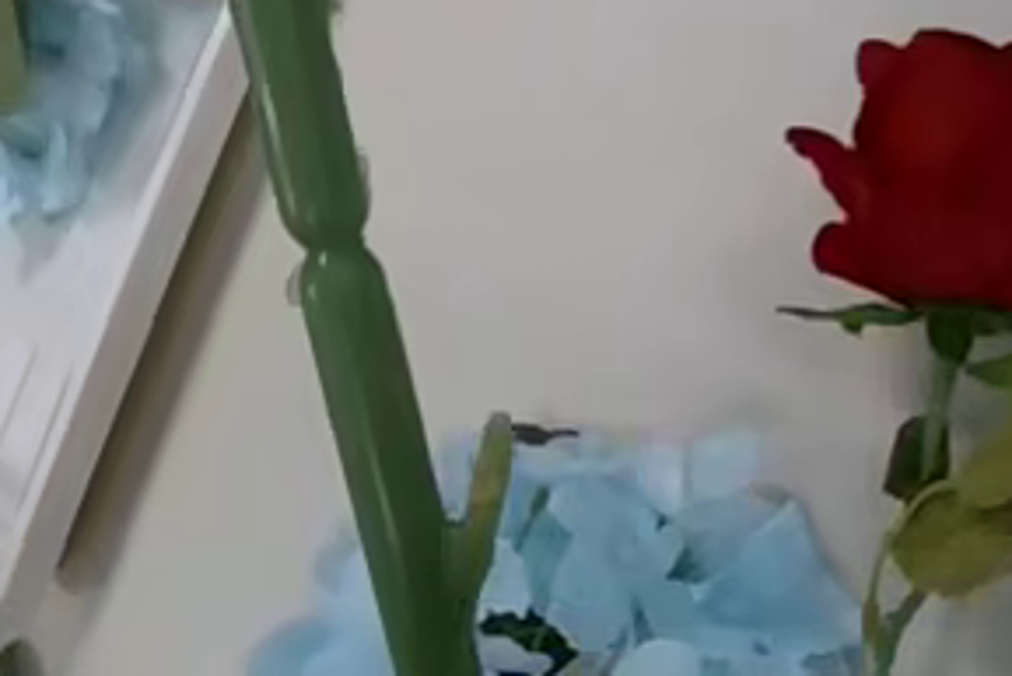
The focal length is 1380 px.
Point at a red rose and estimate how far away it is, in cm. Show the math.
Position in the image: (950, 166)
Edges: (976, 40), (976, 302)
Apparent size = 302 - 40 = 262 px
Physical size ≈ 5.8 cm
Distance from the camera = focal length × physical size / apparent size = 1380 × 5.8 / 262 = 30.5 cm
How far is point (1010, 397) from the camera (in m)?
0.33
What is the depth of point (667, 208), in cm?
45.3
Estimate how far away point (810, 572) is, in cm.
37.3
